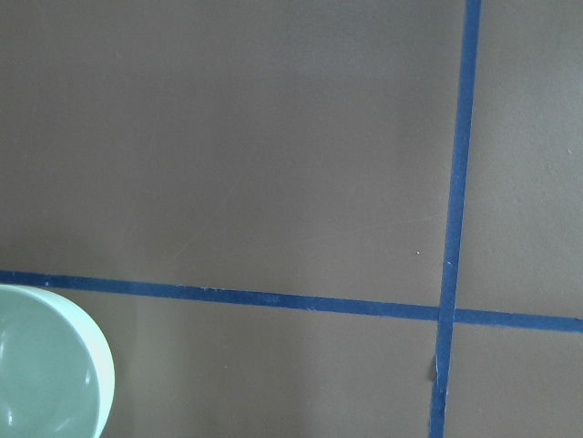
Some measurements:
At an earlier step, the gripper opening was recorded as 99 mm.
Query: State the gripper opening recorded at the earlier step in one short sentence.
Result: The recorded gripper opening was 99 mm.
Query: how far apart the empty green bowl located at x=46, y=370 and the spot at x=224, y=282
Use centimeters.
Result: 14.6 cm.
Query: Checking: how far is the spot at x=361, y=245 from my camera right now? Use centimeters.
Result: 29.2 cm.
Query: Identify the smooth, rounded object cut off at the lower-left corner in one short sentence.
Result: It is an open, rounded container, such as a bowl or cup.
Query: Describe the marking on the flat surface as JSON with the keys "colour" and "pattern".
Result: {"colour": "blue", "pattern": "two crossing straight lines"}
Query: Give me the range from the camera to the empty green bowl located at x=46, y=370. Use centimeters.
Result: 30.6 cm.
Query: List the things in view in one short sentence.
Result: A pale green bowl or cup and a grey surface with blue lines are in view.
